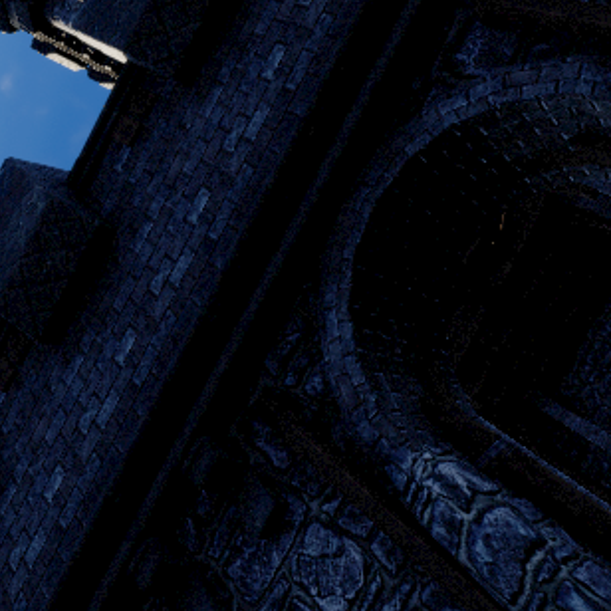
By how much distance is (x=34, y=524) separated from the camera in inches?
250

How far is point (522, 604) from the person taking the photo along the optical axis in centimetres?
432

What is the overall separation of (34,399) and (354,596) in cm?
366

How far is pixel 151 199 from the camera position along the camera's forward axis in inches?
241

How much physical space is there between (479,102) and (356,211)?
129 cm

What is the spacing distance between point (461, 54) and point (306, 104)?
4.35 ft

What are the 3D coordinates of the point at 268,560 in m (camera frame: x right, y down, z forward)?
(-0.34, 1.94, 5.50)

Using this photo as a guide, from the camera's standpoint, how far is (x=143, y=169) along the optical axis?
6260 millimetres

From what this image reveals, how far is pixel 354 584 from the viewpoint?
5.11 metres

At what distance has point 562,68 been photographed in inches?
180

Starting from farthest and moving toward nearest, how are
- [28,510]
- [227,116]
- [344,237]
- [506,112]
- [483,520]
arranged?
1. [28,510]
2. [227,116]
3. [344,237]
4. [506,112]
5. [483,520]

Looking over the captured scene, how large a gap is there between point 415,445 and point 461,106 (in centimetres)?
258

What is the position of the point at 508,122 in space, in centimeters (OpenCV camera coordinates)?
(160, -150, 508)

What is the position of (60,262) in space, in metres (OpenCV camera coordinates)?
(-2.49, -0.45, 6.22)

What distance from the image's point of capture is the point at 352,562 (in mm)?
5132

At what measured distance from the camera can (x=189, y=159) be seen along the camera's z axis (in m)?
5.93

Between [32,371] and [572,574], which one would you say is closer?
[572,574]

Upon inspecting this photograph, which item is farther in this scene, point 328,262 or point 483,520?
point 328,262

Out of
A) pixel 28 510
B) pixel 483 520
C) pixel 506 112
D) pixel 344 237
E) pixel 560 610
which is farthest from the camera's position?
pixel 28 510

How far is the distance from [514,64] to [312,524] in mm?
3858

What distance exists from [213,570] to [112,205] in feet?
11.5

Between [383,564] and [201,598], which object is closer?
[383,564]

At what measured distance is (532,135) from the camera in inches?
213
